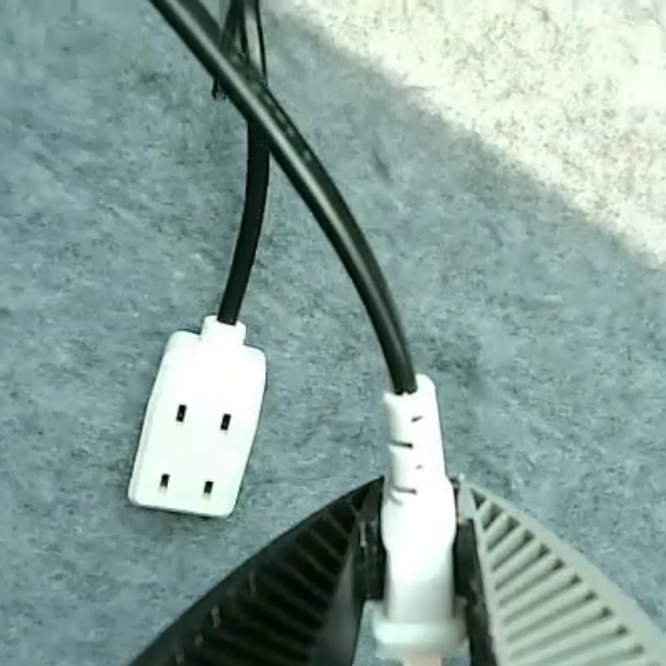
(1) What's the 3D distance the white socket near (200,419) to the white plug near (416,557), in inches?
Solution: approx 4.3 inches
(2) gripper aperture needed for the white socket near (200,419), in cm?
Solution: Around 2.9 centimeters across.
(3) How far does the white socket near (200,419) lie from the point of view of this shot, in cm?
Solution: Looks like 20.7 centimeters.
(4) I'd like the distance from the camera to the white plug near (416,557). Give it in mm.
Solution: Close to 117 millimeters.
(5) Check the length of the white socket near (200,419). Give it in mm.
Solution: It's about 55 millimeters long.
